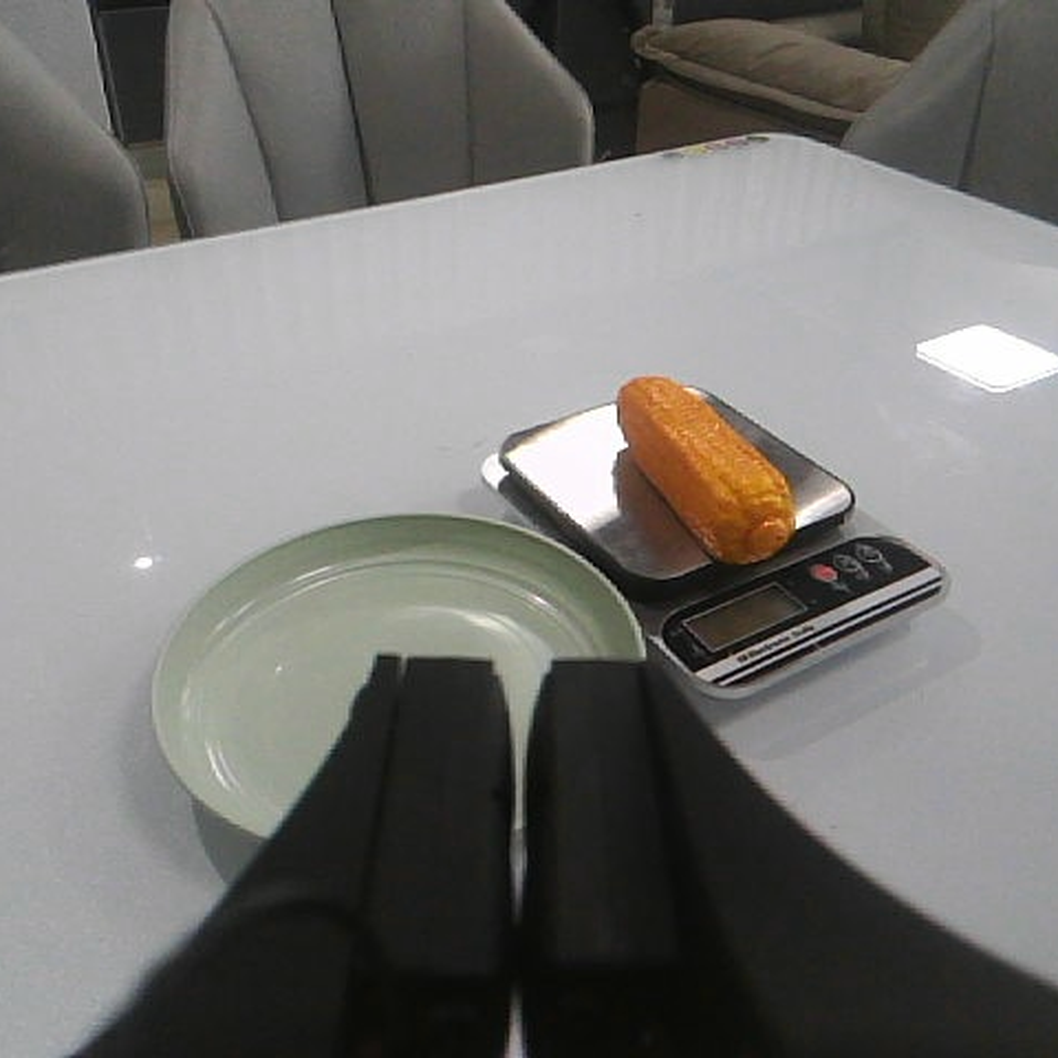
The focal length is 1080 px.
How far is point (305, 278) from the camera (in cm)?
84.1
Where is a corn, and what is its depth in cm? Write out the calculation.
Pixel: (710, 474)
Opposite edges: (666, 497), (740, 434)
Size in pixels = √((740 − 666)² + (497 − 434)²) = 97 px
True size ≈ 4.4 cm
Depth = focal length × true size ÷ size in pixels = 1080 × 4.4 ÷ 97 = 49.0 cm
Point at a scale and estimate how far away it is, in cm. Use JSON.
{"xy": [735, 627], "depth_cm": 46.7}
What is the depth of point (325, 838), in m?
0.081
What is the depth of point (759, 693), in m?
0.467
